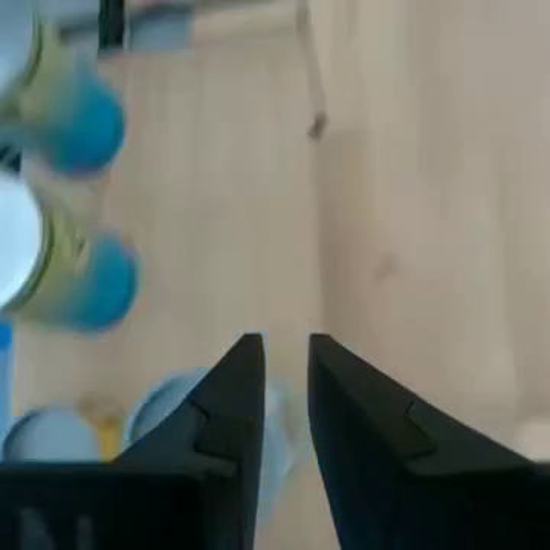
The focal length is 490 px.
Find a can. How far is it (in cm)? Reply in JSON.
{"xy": [11, 262], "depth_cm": 20.6}
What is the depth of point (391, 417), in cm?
6.7
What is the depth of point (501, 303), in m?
0.378
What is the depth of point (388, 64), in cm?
43.2
